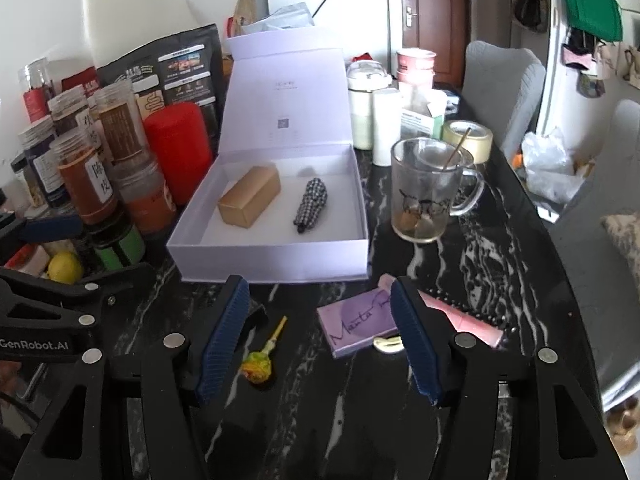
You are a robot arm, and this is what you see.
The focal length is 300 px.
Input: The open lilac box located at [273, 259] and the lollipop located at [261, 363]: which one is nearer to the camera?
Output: the lollipop
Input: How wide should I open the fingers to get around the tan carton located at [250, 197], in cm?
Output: 5.7 centimetres
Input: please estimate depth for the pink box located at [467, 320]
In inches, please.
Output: 8.8 inches
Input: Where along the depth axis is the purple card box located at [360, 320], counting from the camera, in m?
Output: 0.260 metres
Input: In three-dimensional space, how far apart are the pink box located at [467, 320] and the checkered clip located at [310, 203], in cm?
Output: 24.1 centimetres
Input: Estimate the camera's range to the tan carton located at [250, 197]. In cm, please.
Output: 39.3 centimetres
